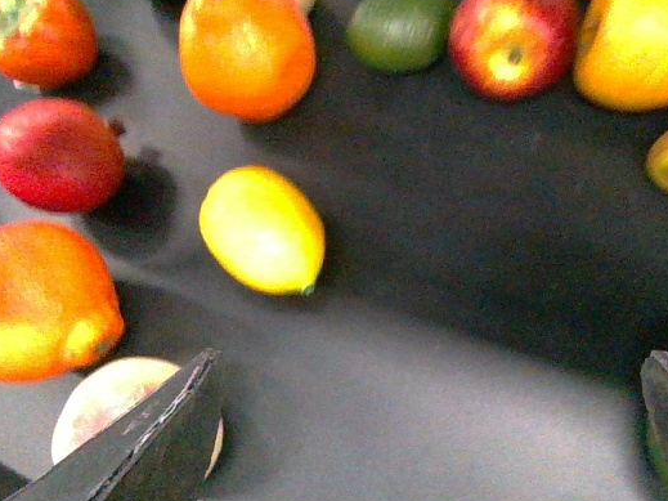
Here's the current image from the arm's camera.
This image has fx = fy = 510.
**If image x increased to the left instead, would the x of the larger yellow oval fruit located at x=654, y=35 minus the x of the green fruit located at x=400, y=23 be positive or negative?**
Negative

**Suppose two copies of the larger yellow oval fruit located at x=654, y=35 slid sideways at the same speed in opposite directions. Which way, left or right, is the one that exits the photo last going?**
Left

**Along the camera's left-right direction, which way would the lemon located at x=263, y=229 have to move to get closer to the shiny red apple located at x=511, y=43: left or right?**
Right

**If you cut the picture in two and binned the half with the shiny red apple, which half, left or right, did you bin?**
Right

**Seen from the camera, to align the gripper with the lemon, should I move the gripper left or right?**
Left

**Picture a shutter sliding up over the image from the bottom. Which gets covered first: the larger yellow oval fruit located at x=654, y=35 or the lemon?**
The lemon

